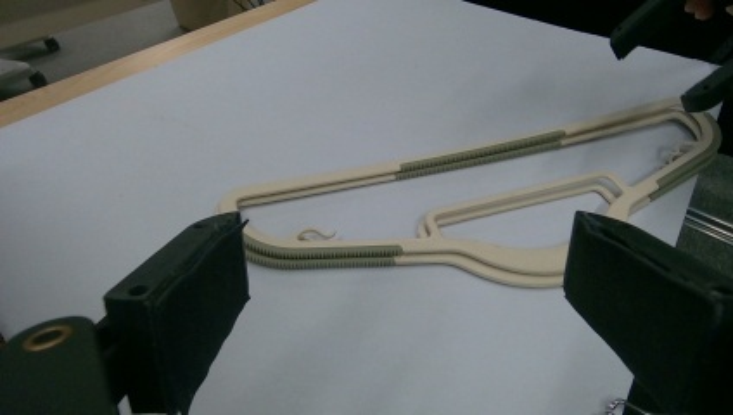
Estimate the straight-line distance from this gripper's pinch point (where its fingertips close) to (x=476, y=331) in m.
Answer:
0.126

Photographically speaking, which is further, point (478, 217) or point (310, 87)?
point (310, 87)

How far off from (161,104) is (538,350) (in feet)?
1.240

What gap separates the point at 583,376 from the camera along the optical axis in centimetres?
19.3

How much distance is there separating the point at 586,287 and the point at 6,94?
2066 millimetres

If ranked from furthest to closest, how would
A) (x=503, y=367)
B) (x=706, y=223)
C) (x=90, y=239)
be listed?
(x=706, y=223) > (x=90, y=239) > (x=503, y=367)

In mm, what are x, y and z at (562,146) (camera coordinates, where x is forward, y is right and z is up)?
(321, 168, 53)

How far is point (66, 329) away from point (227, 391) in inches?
5.83

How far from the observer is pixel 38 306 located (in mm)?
219

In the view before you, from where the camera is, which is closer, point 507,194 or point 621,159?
point 507,194

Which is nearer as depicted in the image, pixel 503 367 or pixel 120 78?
pixel 503 367

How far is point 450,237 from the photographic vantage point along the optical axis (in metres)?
0.254

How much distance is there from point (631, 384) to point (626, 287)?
0.160 meters

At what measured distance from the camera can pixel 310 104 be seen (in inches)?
14.32

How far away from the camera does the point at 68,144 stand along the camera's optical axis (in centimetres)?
32.2

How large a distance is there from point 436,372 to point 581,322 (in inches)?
3.58

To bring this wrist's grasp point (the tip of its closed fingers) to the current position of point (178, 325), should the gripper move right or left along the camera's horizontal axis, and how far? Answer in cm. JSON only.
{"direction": "left", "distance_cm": 4.3}

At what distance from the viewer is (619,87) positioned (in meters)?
0.383

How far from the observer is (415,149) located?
0.319 meters

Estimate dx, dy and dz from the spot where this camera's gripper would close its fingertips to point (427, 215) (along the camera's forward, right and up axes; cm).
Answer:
(15.1, 3.3, 0.2)

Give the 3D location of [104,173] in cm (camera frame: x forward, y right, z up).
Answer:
(29.7, -20.9, 2.7)

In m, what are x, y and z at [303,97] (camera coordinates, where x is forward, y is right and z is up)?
(0.371, -0.063, 0.109)

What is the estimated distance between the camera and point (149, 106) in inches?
14.20

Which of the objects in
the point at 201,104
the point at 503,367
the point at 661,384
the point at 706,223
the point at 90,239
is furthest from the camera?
the point at 706,223

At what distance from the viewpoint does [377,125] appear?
34.1 cm

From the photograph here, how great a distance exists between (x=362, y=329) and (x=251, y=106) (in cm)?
24.9

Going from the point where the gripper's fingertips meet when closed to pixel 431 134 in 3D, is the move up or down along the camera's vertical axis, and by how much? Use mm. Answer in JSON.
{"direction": "up", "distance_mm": 73}
